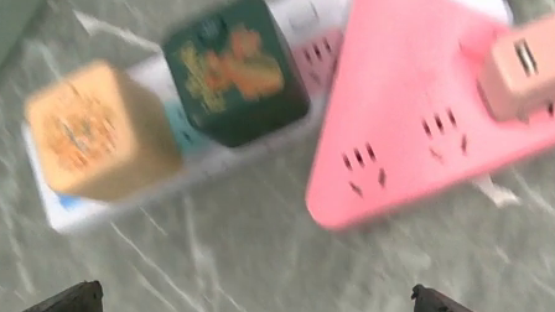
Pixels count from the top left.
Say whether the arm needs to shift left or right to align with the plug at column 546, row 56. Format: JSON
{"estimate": "right"}
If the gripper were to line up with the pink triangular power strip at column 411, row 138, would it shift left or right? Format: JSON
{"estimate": "right"}
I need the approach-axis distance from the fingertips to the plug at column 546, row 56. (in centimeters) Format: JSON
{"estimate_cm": 10.5}
